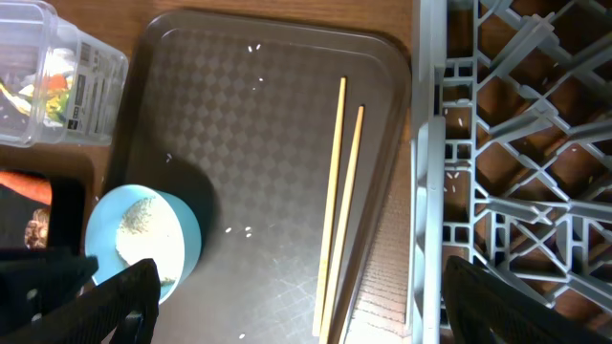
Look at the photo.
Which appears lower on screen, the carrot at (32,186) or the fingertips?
the fingertips

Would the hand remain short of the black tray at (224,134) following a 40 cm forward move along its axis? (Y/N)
N

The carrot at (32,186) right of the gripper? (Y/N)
N

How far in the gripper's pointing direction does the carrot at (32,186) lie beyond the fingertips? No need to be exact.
25 cm

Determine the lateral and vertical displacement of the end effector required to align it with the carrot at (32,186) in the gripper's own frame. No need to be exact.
left 32 cm; down 10 cm

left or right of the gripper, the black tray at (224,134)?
left

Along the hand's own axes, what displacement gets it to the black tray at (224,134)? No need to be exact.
left 8 cm; down 3 cm; forward 24 cm

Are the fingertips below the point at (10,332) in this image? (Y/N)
N

